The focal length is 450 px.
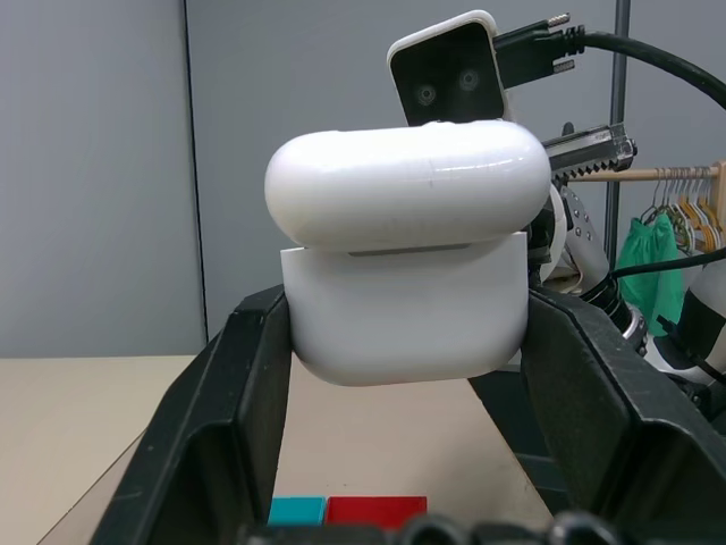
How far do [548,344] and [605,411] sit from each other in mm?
22

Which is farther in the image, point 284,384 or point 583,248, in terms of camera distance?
point 583,248

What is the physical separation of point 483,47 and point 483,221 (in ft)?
0.409

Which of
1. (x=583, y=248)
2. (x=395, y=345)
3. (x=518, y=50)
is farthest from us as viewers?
(x=583, y=248)

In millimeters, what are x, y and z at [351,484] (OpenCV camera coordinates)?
(-10, 178, 377)

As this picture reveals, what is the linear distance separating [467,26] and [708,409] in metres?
0.316

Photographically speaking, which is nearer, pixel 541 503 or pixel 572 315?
pixel 572 315

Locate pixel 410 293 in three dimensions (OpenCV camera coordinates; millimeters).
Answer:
(9, 4, 87)

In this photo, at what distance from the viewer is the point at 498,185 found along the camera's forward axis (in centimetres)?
7.4

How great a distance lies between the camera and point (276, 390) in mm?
80

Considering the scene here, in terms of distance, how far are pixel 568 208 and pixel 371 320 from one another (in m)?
0.194

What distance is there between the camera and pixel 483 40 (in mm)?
170

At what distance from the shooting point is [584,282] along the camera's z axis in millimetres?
275

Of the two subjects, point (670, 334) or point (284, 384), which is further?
point (670, 334)

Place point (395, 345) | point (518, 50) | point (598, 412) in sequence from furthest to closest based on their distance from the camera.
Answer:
1. point (518, 50)
2. point (395, 345)
3. point (598, 412)

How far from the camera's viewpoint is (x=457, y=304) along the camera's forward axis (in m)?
0.087

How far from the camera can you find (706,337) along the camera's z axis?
0.313 m

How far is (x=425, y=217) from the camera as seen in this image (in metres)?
0.075

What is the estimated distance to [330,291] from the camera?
0.088m

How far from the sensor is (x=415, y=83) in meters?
0.184

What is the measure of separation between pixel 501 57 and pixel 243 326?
0.154 metres

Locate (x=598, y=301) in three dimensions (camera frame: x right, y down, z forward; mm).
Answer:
(149, 17, 282)
